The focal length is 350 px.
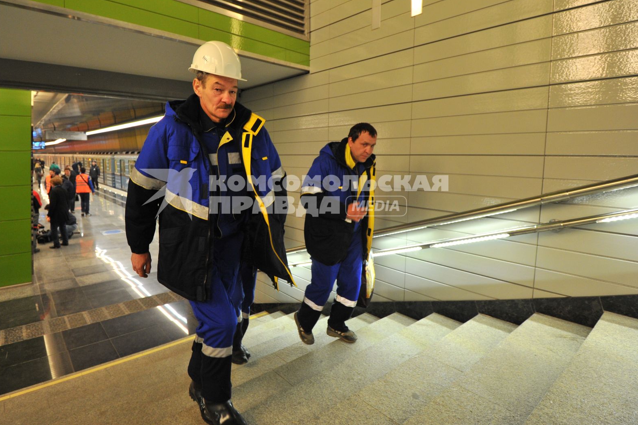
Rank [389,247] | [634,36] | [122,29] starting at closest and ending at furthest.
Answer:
[634,36] → [122,29] → [389,247]

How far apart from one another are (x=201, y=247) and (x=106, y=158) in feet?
84.6

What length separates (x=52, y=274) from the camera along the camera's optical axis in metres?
6.15

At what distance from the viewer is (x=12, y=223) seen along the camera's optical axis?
5363mm

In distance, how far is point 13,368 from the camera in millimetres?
3355

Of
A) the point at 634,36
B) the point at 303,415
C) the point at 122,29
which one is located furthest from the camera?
the point at 122,29

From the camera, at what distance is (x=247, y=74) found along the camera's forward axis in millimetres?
4879

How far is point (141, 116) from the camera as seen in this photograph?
428 inches

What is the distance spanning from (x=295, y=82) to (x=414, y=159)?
2283 millimetres

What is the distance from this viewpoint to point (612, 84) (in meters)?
2.50

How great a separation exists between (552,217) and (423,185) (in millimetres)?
1096

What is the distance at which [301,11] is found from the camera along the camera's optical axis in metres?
4.64

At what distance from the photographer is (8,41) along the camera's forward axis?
123 inches

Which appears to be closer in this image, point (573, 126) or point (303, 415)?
point (303, 415)

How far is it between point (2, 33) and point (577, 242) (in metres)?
5.07

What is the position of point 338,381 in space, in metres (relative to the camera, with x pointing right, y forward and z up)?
(0.11, 2.27, -1.04)

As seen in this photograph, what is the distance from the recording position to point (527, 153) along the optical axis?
9.43 ft

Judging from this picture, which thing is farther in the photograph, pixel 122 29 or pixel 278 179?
pixel 122 29

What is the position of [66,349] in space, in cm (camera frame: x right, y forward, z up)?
(-277, 376, -150)

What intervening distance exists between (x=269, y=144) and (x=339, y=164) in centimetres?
90

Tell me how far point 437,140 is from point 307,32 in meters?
2.50

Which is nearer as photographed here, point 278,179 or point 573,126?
point 278,179

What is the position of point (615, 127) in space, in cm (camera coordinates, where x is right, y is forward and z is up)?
(196, 250, 57)
